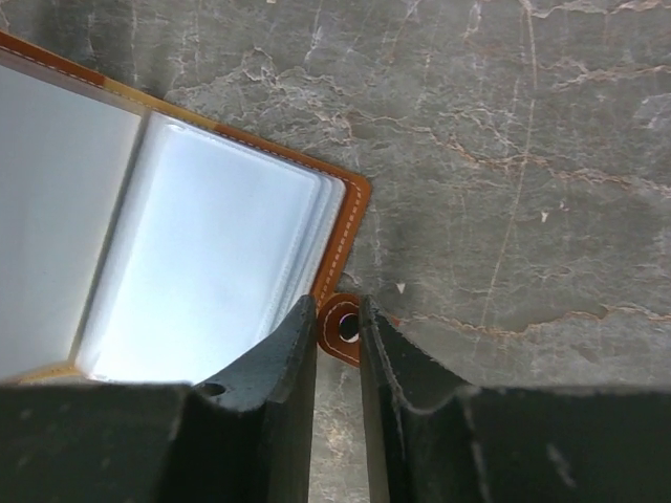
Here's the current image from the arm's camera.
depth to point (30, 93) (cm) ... 13.6
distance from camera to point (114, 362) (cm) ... 17.1
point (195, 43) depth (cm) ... 15.7
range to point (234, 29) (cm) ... 15.6
